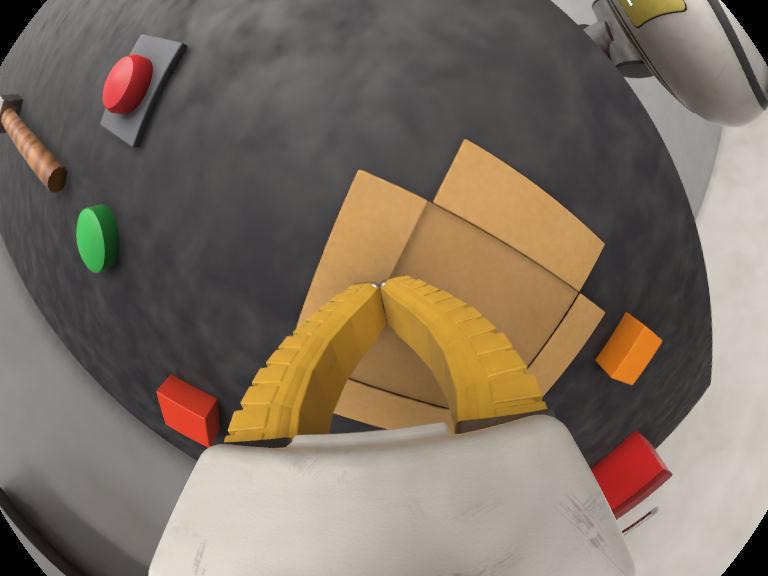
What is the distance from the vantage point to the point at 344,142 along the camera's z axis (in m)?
0.157

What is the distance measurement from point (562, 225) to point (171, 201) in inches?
12.44

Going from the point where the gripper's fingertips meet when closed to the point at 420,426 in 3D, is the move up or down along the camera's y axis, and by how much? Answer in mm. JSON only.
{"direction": "down", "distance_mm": 22}

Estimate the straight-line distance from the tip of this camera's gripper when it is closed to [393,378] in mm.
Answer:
92

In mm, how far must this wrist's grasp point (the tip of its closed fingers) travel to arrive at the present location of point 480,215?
88

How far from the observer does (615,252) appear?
18.3 centimetres

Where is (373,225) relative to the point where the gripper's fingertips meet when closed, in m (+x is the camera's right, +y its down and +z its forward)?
(-0.007, -0.049, 0.004)

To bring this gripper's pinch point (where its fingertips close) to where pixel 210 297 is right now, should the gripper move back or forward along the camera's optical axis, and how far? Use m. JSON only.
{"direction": "forward", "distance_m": 0.031}

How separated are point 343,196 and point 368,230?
0.095 ft

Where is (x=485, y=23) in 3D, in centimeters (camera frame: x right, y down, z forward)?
(7.4, -19.4, 11.6)

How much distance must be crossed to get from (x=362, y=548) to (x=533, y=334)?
229 mm

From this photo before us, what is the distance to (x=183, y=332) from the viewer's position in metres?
0.214

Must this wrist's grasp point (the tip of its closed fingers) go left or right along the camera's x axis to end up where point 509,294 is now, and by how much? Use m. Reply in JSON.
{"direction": "right", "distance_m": 0.099}

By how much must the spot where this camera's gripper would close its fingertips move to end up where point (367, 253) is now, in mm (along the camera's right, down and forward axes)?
(-11, -32, 12)

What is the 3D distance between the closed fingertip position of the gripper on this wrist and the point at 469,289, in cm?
6.9

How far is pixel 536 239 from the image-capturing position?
0.175 m

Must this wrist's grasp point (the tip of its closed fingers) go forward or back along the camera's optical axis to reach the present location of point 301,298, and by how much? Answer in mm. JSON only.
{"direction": "forward", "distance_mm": 31}

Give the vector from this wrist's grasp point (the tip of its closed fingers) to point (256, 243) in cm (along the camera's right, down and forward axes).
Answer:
(-9.5, -4.1, 1.4)

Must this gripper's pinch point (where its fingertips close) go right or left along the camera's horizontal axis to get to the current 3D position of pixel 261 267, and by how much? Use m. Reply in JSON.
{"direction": "left", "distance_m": 0.093}

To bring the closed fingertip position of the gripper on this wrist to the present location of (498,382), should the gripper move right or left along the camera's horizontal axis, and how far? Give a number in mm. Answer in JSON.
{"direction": "right", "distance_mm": 32}
